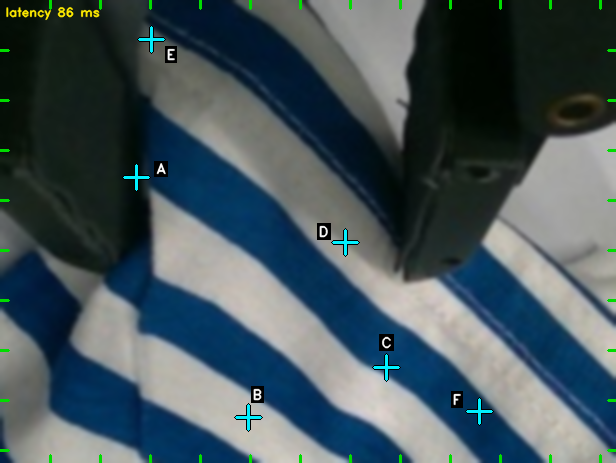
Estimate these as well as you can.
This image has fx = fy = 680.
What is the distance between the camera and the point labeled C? 11.2 centimeters
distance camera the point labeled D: 9.5 centimeters
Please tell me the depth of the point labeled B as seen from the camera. 11.2 centimeters
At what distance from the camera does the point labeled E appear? 8.5 centimeters
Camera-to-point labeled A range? 9.1 centimeters
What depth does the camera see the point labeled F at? 11.4 centimeters
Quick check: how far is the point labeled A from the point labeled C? 5.1 centimeters
